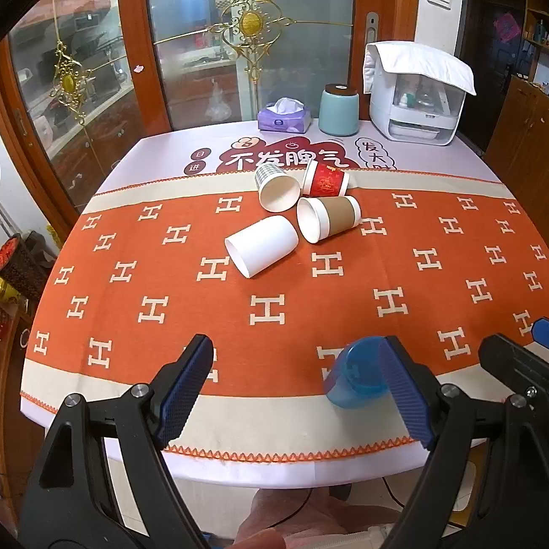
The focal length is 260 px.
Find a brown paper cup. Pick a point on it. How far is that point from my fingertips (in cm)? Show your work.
Where the fingertips would meet: at (297, 333), depth ≈ 13.1 cm
Brown paper cup: at (328, 216), depth ≈ 37.6 cm
Ahead = object depth − fingertip depth = 37.6 − 13.1 = 24.5 cm
Right of the fingertips ≈ 4.5 cm
Down from the fingertips ≈ -10.8 cm
Straight-line distance = √(ahead² + right² + down²) = √(24.5² + 4.5² + (-10.8)²) = 27.2 cm
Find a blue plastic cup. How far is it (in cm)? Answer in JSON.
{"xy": [354, 382], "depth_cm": 19.9}
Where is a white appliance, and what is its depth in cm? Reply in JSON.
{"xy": [417, 84], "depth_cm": 52.5}
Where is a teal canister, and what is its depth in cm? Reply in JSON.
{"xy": [340, 101], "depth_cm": 57.5}
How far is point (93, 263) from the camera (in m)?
0.394
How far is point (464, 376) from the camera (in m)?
0.283
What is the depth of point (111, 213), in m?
0.477
